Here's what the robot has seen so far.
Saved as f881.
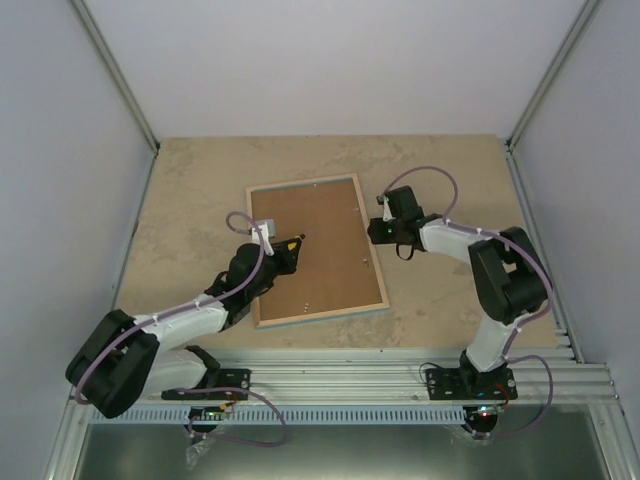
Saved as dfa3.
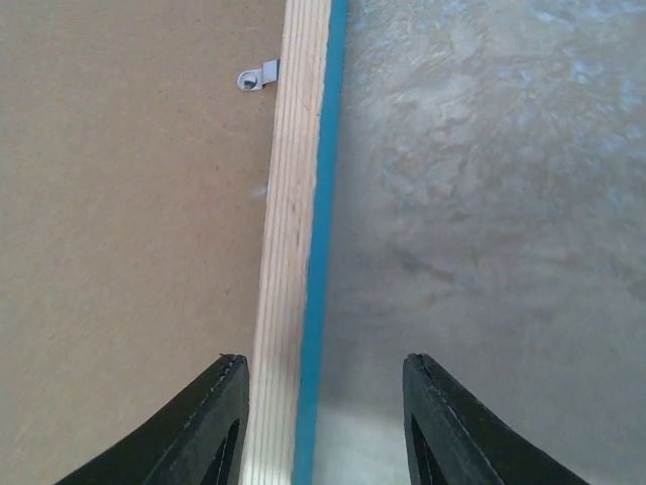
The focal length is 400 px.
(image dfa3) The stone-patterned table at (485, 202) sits 12.0 cm from the camera.
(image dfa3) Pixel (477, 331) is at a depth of 11.6 cm.
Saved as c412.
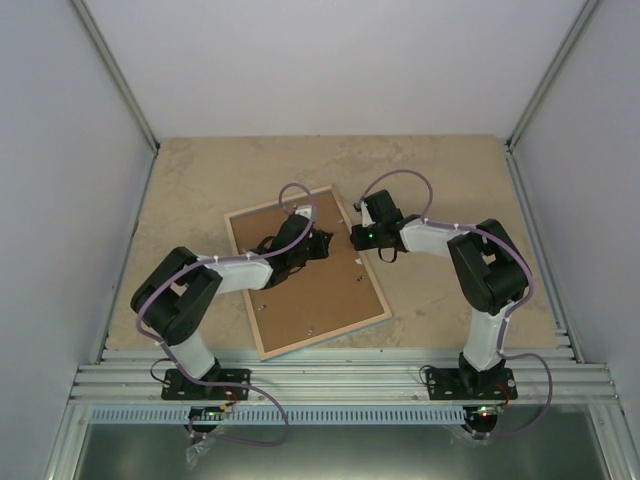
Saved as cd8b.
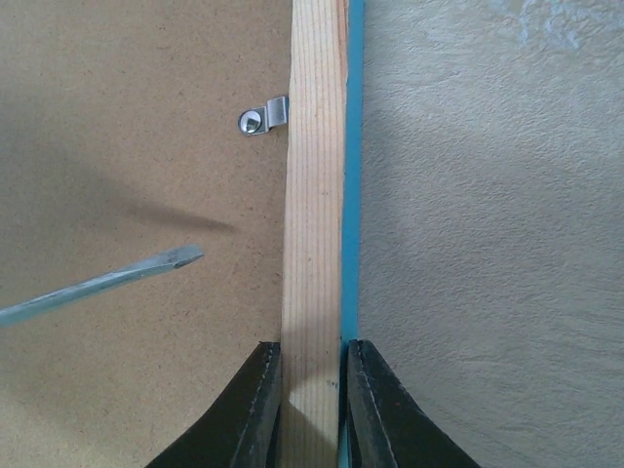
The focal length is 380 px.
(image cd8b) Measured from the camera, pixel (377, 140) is 10.6 cm away.
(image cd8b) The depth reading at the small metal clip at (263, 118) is 11.2 cm.
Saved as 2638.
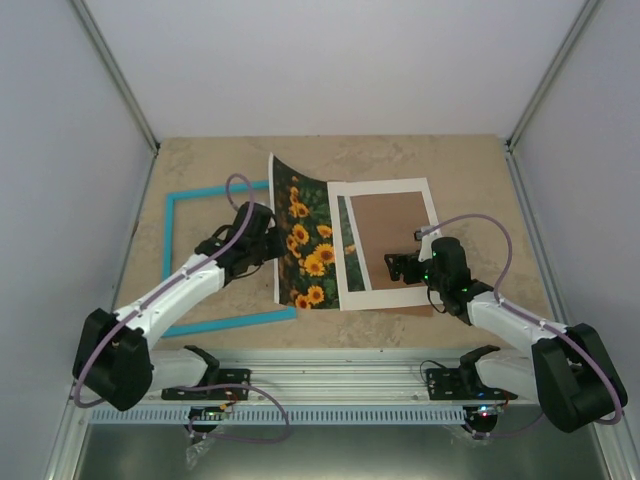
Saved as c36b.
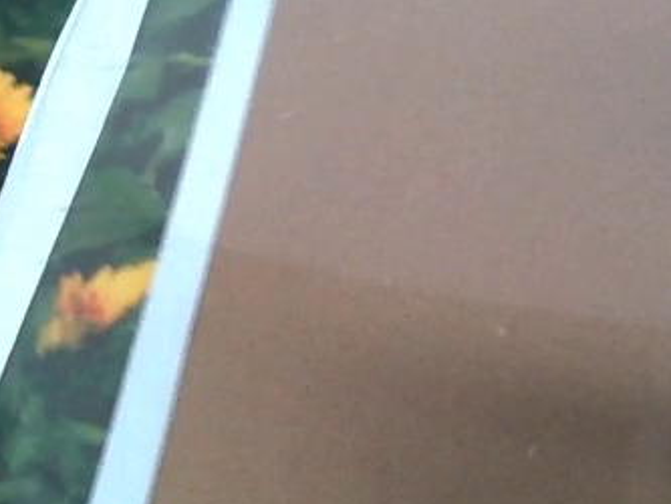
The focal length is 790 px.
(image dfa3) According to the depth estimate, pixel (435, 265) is 12.1 cm from the camera.
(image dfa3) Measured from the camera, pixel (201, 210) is 14.4 cm away.
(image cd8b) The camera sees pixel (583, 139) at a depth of 9.1 cm.
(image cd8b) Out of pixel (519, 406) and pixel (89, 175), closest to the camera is pixel (519, 406).
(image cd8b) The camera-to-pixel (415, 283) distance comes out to 10.0 cm.
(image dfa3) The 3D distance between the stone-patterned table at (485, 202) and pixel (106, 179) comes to 13.9 cm.
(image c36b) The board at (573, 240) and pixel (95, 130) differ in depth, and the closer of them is the board at (573, 240).
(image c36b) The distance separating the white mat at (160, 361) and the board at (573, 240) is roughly 10.7 cm.
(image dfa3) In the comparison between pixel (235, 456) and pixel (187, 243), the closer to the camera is pixel (235, 456).
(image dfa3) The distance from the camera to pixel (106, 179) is 15.4 cm.
